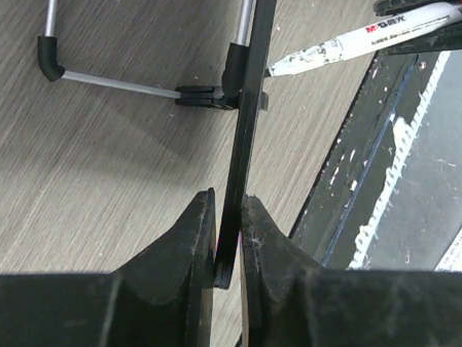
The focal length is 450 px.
### How far forward of the tool tip is the white marker at column 410, row 25, along the tool axis, in mm? Just the number.
62

### Measure the sideways offset of the white marker at column 410, row 25 from the jaws. [mm] Just the number. Positive means left.
-70

